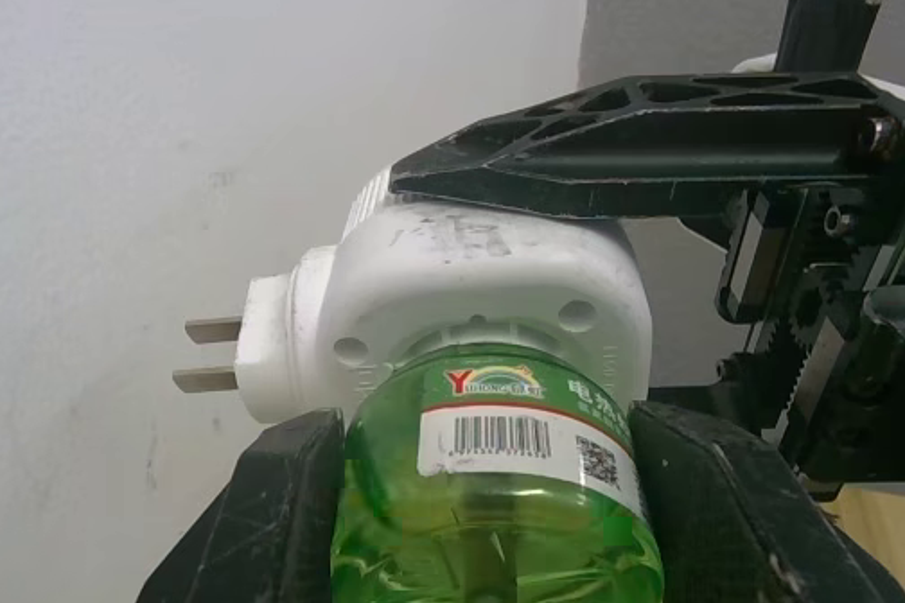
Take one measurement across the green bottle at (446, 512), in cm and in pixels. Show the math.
Physical span: about 3.5 cm
Edges: (338, 512), (643, 512)
Span in pixels = 643 - 338 = 305 px
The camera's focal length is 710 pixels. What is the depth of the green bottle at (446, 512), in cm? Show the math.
Depth = focal length * physical span / span in pixels = 710 * 3.5 / 305 = 8.1 cm
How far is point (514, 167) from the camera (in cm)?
10.2
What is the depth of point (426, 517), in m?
0.08
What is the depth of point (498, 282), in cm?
9.6
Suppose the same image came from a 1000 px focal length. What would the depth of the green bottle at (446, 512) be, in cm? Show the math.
Depth = focal length * physical span / span in pixels = 1000 * 3.5 / 305 = 11.5 cm
